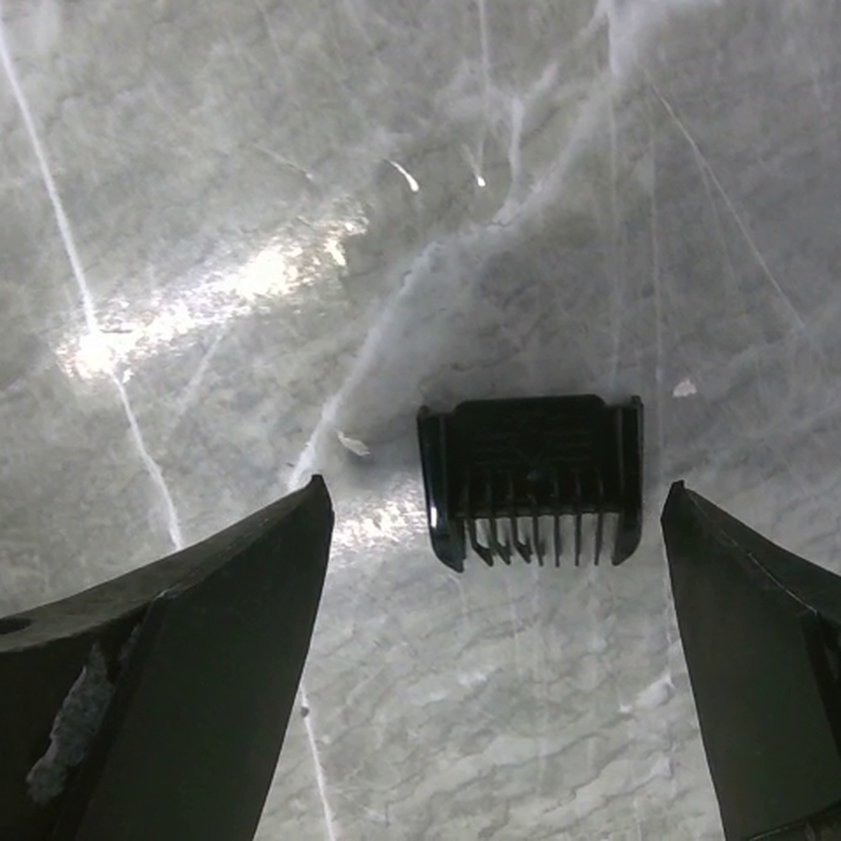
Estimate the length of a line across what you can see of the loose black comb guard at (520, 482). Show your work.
True size: about 4.8 cm
Endpoints: (425, 487), (642, 477)
Apparent size = sqrt((642 - 425)^2 + (487 - 477)^2) = 217 px
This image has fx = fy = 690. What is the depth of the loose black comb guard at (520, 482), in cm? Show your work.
Depth = focal length * true size / apparent size = 690 * 4.8 / 217 = 15.3 cm
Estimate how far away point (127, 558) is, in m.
0.171
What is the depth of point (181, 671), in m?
0.085
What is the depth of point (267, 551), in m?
0.113
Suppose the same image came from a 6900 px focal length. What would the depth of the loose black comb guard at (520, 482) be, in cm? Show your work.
Depth = focal length * true size / apparent size = 6900 * 4.8 / 217 = 152.6 cm
